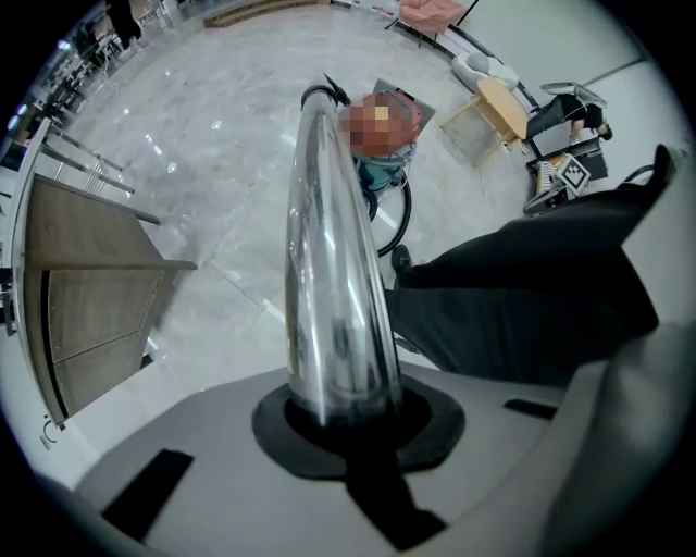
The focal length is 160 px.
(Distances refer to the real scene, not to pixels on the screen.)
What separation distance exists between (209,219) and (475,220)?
1.657 m

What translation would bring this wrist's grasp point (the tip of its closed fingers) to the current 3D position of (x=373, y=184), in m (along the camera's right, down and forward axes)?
(0.088, -0.483, 0.562)

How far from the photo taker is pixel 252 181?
0.684 meters

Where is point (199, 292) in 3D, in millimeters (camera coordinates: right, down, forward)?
(-765, 60, 648)

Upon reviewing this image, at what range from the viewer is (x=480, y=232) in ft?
3.290

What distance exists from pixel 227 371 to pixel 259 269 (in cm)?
58.6

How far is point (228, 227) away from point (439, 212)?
1188mm

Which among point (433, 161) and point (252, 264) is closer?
point (252, 264)

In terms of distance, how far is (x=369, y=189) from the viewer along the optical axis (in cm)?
70.8

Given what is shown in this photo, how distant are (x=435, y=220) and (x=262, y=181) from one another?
994 millimetres

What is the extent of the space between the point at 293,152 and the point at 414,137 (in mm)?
622

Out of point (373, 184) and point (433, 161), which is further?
point (433, 161)

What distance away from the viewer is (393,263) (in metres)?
0.849

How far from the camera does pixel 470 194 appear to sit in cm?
97.7

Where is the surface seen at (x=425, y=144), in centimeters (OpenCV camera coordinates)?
(50.8, -94.2, 88.6)

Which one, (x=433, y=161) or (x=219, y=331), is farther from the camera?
(x=433, y=161)

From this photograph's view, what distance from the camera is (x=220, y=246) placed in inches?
26.25

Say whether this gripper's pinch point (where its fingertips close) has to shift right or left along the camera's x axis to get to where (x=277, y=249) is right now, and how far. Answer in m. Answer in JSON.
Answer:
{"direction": "left", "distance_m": 0.360}

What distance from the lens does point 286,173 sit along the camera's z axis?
0.719 m

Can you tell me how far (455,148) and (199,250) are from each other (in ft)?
5.957

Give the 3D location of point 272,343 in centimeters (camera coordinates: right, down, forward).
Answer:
(-39.4, 31.3, 73.7)

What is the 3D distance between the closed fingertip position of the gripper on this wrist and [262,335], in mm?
792

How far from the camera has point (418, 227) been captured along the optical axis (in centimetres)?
88.4

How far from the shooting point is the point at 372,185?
680 millimetres

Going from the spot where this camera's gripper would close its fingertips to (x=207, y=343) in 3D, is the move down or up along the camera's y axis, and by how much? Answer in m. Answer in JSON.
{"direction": "down", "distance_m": 0.277}
